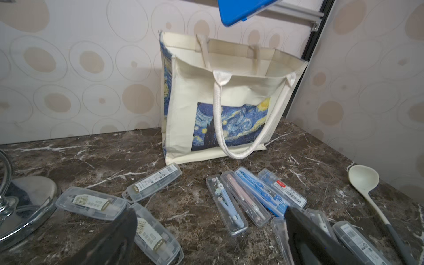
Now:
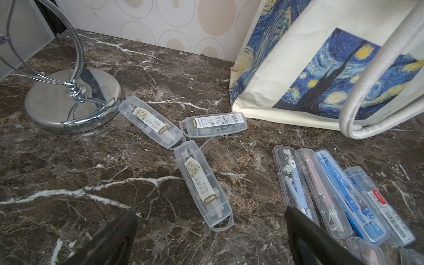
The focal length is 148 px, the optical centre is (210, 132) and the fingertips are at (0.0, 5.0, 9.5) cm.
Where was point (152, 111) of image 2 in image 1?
[93, 192]
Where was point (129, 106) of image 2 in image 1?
[67, 198]
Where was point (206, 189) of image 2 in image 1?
[154, 238]
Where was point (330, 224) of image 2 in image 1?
[254, 218]
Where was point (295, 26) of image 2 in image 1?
[172, 106]
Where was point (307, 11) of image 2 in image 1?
[173, 98]
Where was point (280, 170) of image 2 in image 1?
[213, 195]
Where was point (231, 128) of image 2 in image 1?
[168, 178]
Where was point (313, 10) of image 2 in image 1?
[176, 97]
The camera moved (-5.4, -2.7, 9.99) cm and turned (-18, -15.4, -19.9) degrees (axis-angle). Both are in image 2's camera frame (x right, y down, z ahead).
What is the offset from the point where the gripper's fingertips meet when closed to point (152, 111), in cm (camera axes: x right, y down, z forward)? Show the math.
Match in image 1: (93, 192)
Lens distortion: small
Corrected for the turn = (93, 192) rotated by (18, 15.4, 19.9) degrees = (146, 109)
Parallax in x = 146 - 152 = -6 px, too small to triangulate
Estimated depth ~ 28.6 cm
Right of the camera ~ -11.1 cm
Down from the camera ~ -3.8 cm
Offset = (right, down, depth) - fingertips = (-11.1, -3.8, 28.6) - (0.0, 5.0, 9.5) = (-11.1, -8.8, 19.1) cm
Between the fingers? no
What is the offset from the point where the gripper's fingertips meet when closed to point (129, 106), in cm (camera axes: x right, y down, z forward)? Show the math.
Match in image 1: (67, 198)
Lens distortion: small
Corrected for the turn = (67, 198) rotated by (18, 15.4, 19.9) degrees = (129, 107)
Parallax in y = 107 - 106 = 1 px, too small to triangulate
Estimated depth ~ 27.9 cm
Right of the camera ~ -15.3 cm
Down from the camera ~ -4.5 cm
Offset = (right, down, depth) - fingertips = (-15.3, -4.5, 27.9) - (0.0, 5.0, 9.5) = (-15.3, -9.5, 18.4) cm
Between the fingers? no
